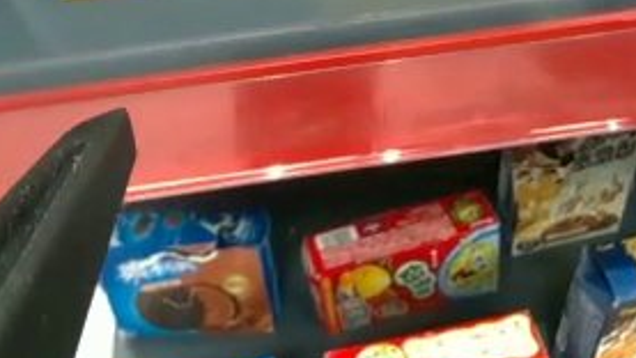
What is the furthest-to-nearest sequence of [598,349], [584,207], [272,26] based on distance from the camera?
[584,207] > [598,349] > [272,26]

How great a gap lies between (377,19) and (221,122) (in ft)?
0.198

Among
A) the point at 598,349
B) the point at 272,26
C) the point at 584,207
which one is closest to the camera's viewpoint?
the point at 272,26

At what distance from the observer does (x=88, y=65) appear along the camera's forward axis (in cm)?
24.3

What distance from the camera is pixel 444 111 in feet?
0.817

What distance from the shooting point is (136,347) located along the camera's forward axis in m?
0.629

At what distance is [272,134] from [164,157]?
36mm

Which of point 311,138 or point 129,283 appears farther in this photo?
point 129,283

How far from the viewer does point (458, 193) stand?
2.028 ft

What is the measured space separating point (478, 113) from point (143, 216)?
0.386 meters

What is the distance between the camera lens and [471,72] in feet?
0.801

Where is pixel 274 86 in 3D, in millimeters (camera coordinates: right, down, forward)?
(-13, -29, 239)

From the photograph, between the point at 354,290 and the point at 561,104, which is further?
the point at 354,290

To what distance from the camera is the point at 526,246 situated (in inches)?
25.60

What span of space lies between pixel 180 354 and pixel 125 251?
10.9 cm

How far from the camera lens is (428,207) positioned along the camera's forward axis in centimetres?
58.7

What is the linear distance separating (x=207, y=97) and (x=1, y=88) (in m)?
0.066

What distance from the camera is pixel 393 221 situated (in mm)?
581

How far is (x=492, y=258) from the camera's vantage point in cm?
60.2

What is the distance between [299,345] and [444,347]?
15.7 centimetres

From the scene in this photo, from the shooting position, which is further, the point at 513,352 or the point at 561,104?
the point at 513,352

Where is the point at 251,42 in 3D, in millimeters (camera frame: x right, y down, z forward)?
(-21, -44, 243)

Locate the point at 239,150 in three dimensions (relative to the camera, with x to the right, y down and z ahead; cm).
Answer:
(-2.5, -0.9, 24.9)
